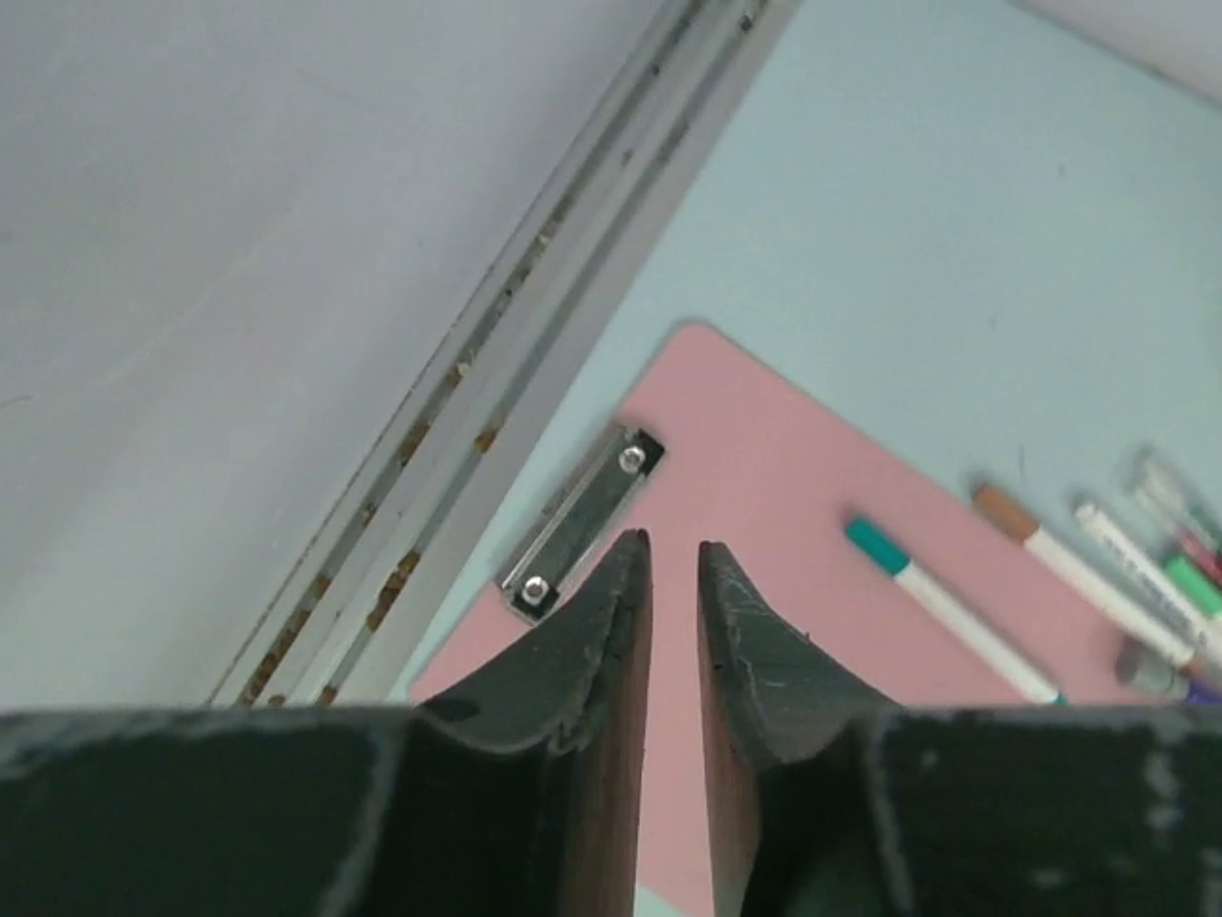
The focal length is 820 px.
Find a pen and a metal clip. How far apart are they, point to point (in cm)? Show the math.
Pen: at (865, 535), depth ≈ 37.1 cm
Metal clip: at (590, 501), depth ≈ 37.0 cm
Offset in the image plane ≈ 12.5 cm
Depth offset = 37.1 - 37.0 = 0.1 cm
Straight-line distance = sqrt(offset in the image plane^2 + depth offset^2) = sqrt(12.5^2 + 0.1^2) = 12.5 cm
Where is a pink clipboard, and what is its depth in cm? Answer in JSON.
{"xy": [770, 469], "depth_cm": 38.2}
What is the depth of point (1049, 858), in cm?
3.1
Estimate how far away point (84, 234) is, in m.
0.187
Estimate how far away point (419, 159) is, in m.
0.312
